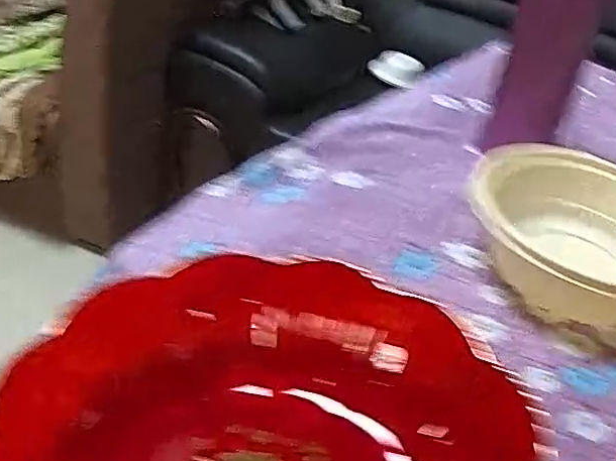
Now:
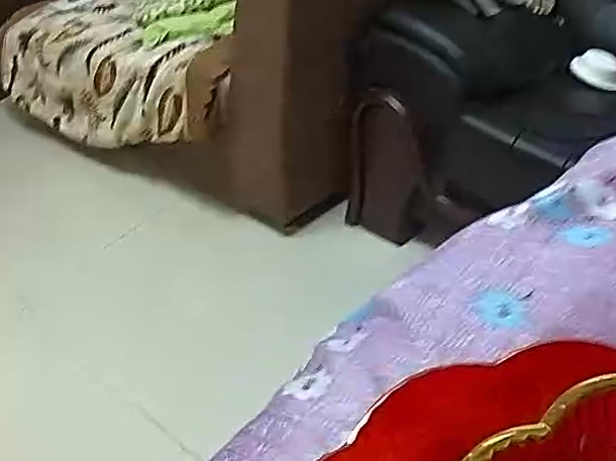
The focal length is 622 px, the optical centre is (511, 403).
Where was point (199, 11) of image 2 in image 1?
[29, 48]
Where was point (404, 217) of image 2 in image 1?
hidden
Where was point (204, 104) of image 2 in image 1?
[33, 139]
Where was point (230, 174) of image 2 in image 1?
[62, 206]
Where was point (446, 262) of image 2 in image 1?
[168, 227]
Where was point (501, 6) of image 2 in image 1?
[305, 19]
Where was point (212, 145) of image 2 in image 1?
[44, 180]
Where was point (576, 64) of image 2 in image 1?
[373, 66]
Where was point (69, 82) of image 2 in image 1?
out of view
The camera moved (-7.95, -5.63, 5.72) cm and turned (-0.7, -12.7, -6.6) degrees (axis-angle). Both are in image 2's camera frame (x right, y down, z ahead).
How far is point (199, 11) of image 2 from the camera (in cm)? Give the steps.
Match in image 1: (29, 48)
Lens distortion: too large to triangulate
Depth by eye ≈ 131.2 cm
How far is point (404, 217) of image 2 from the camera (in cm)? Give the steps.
Match in image 1: hidden, so can't triangulate
Depth by eye ≈ 139.0 cm
